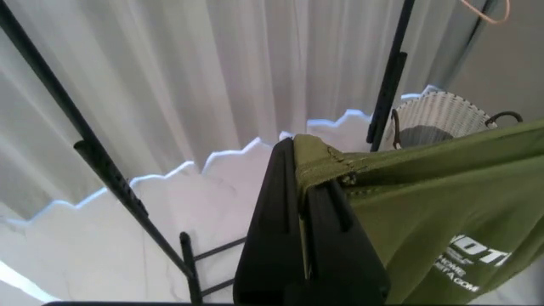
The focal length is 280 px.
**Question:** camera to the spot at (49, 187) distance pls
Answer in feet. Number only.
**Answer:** 4.0

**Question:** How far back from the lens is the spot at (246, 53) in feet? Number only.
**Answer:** 3.8

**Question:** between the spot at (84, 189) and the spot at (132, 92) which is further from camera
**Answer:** spot at (84, 189)

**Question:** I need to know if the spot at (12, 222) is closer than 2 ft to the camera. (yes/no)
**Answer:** No.

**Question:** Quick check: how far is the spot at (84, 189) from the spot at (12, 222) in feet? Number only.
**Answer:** 1.1

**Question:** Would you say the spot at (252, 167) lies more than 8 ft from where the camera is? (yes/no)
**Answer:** No.

